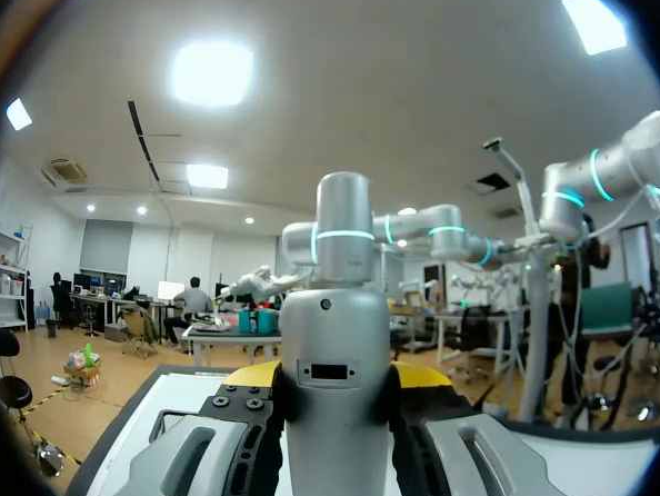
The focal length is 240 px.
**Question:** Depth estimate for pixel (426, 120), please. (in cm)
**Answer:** 189.2 centimetres

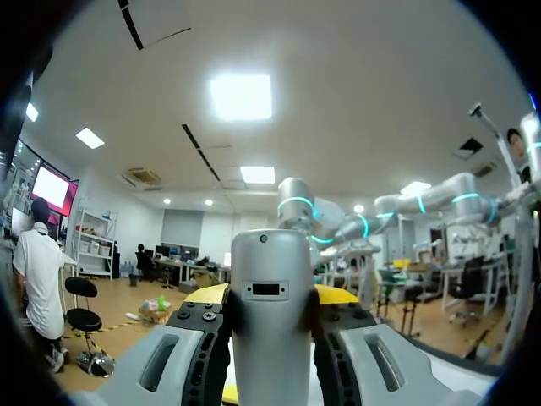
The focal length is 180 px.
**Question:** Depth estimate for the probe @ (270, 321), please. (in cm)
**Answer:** 7.8 centimetres

